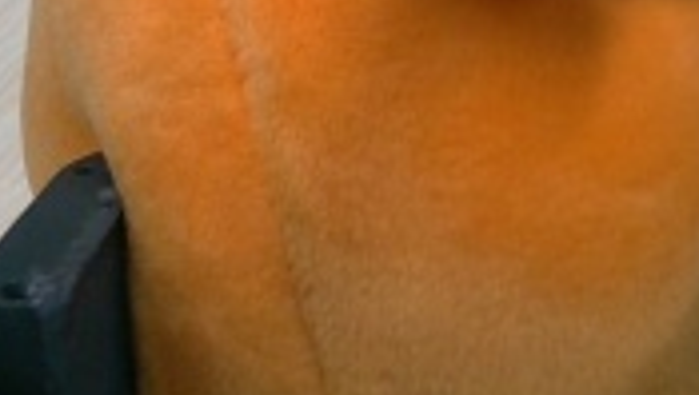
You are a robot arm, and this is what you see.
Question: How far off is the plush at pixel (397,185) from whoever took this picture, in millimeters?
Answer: It's about 68 mm away.

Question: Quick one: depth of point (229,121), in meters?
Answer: I'd say 0.069 m.

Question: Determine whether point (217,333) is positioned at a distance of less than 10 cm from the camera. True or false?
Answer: true

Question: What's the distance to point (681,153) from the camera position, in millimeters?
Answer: Roughly 72 mm from the viewpoint.

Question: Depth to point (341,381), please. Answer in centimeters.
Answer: 6.8 cm, roughly.

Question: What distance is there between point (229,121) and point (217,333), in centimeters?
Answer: roughly 1.7 cm

